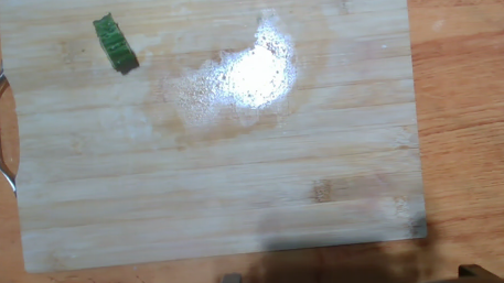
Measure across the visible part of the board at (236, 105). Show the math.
Physical size ≈ 32.4 cm
Endpoints: (18, 125), (412, 89)
Size in pixels = √((412 − 18)² + (125 − 89)²) = 396 px
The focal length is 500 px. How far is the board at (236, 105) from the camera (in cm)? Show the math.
Distance = focal length × physical size ÷ size in pixels = 500 × 32.4 ÷ 396 = 40.9 cm
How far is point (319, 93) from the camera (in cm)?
40.9
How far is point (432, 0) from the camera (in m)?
0.423
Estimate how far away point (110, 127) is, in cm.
40.9
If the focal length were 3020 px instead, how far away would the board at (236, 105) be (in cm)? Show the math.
Distance = focal length × physical size ÷ size in pixels = 3020 × 32.4 ÷ 396 = 247.1 cm
